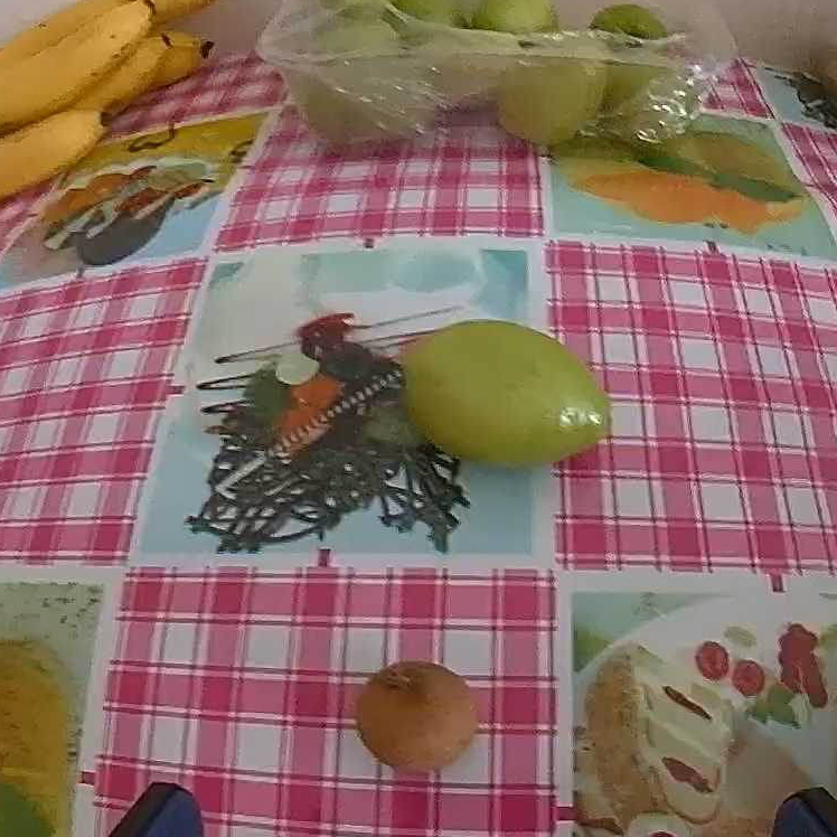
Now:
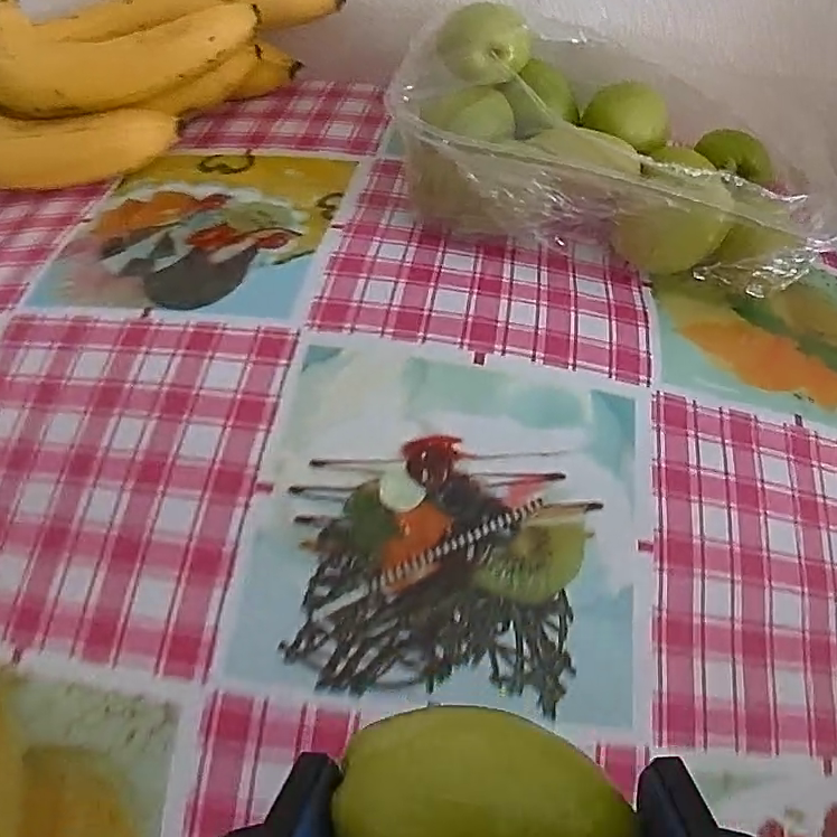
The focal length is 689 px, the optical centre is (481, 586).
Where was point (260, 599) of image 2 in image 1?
[171, 483]
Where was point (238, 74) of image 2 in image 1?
[151, 63]
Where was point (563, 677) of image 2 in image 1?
[455, 509]
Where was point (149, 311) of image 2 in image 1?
[83, 271]
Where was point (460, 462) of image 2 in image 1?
[352, 333]
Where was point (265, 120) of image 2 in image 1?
[186, 98]
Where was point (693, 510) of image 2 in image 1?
[593, 340]
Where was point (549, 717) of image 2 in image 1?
[441, 549]
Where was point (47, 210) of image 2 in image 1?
[3, 215]
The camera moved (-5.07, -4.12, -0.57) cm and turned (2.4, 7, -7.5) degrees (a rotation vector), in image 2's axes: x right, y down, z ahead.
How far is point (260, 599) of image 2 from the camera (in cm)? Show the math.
Match in image 1: (171, 483)
Lens distortion: too large to triangulate
Depth ≈ 18.8 cm
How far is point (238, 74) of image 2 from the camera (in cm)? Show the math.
Match in image 1: (151, 63)
Lens distortion: too large to triangulate
Depth ≈ 25.0 cm
